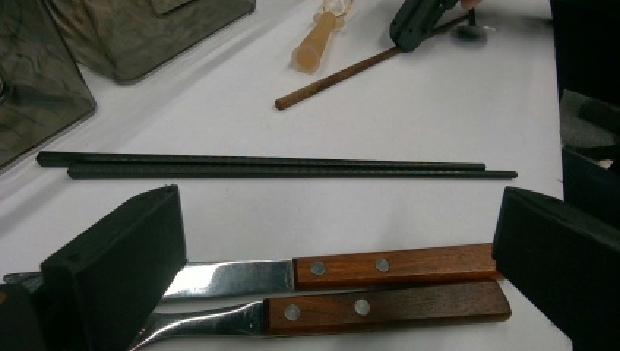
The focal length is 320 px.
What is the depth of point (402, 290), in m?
0.12
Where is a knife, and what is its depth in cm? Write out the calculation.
Pixel: (446, 263)
Edge pixels: (329, 255), (331, 289)
Size in the image = sqrt((331 - 329)**2 + (289 - 255)**2) = 34 px
Physical size ~ 1.3 cm
Distance from the camera = focal length * physical size / size in the image = 320 * 1.3 / 34 = 12.2 cm
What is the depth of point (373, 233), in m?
0.15
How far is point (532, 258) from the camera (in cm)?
7.0
